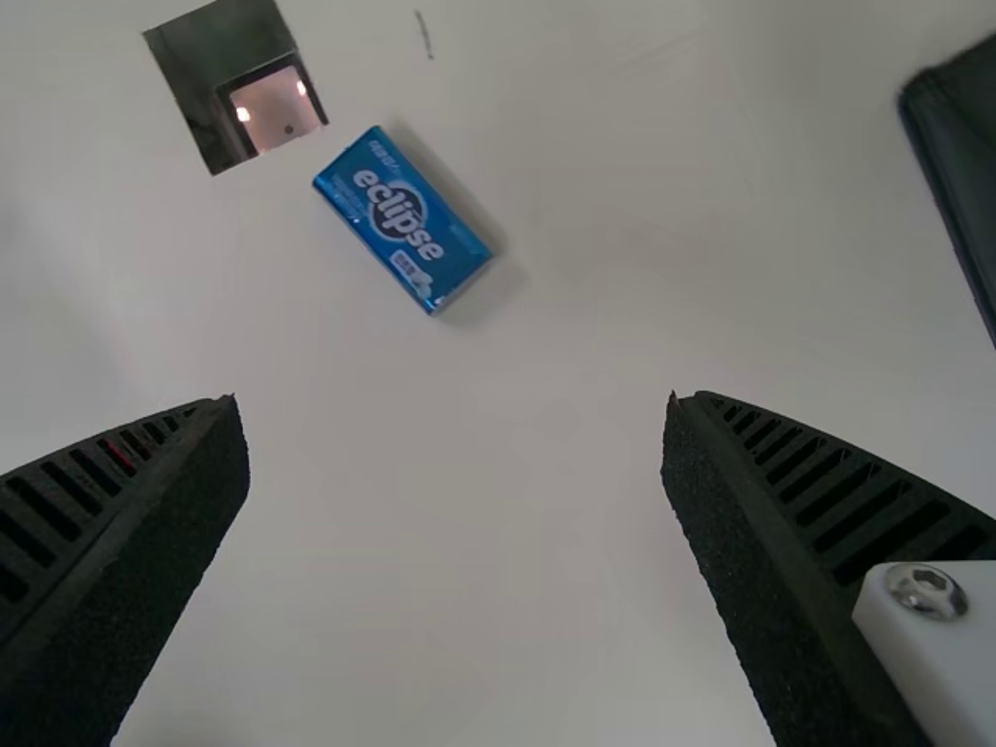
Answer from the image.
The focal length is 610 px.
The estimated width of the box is 1.4 inches.
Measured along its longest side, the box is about 3.0 inches.
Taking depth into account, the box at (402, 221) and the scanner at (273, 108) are 3.1 inches apart.
